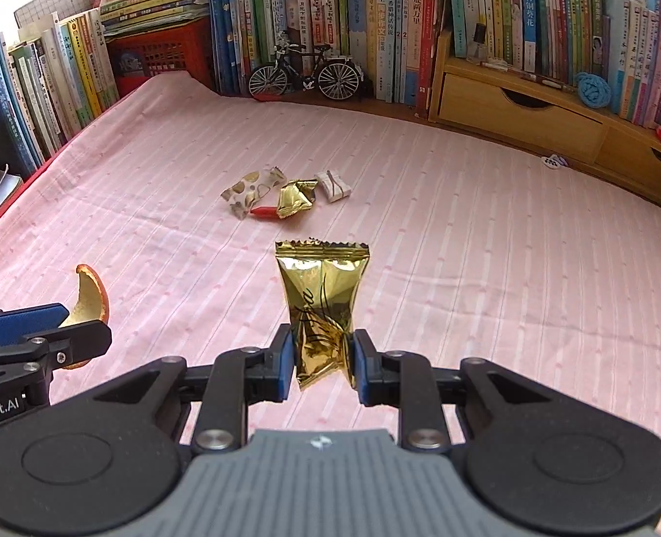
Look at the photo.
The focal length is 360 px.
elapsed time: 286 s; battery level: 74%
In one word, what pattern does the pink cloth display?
Stripes

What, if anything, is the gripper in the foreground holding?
The gripper is holding a shiny gold foil packet.

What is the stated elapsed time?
The stated elapsed time is 286 s.

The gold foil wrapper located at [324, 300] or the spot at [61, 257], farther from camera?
the spot at [61, 257]

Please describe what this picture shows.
A robotic gripper holds an item above a pink cloth on which a few small wrappers lie, with rows of books, a model bicycle and wooden drawers in the background.

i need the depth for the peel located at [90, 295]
roughly 17.1 centimetres

